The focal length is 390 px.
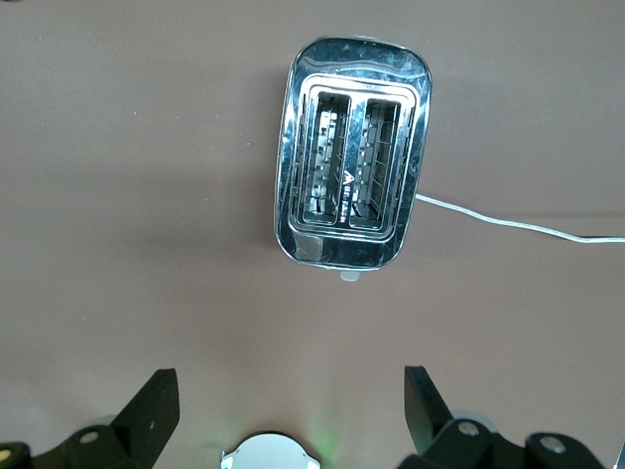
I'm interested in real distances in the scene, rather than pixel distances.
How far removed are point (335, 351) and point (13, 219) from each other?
0.566m

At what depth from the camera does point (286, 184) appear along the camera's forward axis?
420mm

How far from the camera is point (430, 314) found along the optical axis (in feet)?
2.140

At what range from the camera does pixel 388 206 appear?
17.11 inches

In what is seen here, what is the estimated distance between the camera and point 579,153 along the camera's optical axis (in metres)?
0.579

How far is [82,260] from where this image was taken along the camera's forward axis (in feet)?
2.057

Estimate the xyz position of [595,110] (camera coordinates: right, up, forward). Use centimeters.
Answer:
(42.3, 18.5, 56.3)

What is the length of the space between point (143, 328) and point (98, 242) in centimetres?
16.5

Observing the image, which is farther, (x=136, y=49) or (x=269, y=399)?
(x=269, y=399)

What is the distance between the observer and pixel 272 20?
537mm

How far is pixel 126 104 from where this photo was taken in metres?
0.562

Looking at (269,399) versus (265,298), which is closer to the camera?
(265,298)

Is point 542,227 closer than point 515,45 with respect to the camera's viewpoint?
No

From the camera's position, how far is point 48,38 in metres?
0.542

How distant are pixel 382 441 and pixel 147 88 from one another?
2.395ft

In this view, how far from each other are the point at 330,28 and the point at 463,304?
19.06 inches

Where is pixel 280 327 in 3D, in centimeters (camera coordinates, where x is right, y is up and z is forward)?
(-5.5, -16.0, 66.0)

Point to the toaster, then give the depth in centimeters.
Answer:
(354, 193), 43.6 centimeters
